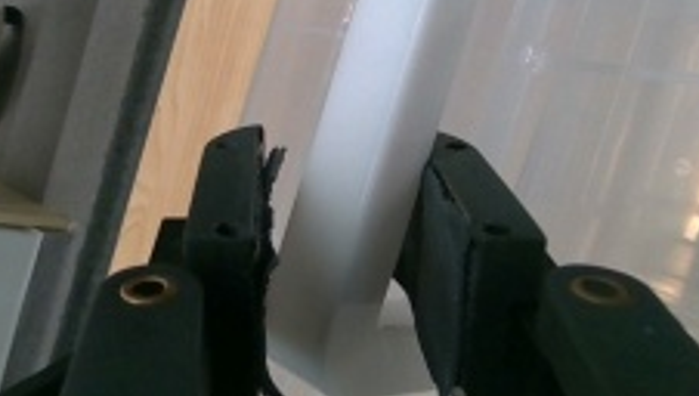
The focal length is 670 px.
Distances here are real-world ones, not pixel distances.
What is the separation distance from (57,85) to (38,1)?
0.288 m

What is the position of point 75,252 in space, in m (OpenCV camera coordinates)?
(-0.626, 0.125, 1.481)

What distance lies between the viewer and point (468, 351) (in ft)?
0.267

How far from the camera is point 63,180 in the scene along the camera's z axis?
153.9 centimetres

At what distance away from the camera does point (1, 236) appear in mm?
1370

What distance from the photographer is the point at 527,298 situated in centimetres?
8.0

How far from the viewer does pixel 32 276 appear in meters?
1.456

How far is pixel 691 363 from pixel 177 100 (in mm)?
444

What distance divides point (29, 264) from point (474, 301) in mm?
1556

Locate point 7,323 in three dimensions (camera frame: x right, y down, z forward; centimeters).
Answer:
(-76.5, 28.2, 144.0)

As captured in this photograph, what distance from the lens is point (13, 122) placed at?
1.695 m

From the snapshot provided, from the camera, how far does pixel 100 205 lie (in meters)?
1.450

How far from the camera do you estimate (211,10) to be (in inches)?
18.20

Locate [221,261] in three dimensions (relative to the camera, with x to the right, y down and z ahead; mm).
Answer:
(-15, 7, 79)

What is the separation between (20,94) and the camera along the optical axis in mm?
1699
